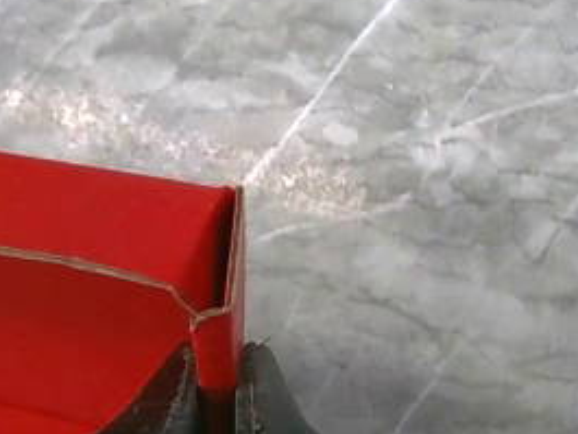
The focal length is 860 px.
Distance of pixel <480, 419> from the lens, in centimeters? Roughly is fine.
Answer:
22 centimeters
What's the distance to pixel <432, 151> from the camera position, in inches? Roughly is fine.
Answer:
9 inches
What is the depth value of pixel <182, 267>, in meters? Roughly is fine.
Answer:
0.11 meters
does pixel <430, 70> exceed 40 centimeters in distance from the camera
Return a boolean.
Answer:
false
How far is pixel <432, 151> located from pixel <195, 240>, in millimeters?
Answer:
135 millimeters
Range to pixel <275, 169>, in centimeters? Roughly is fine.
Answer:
25 centimeters
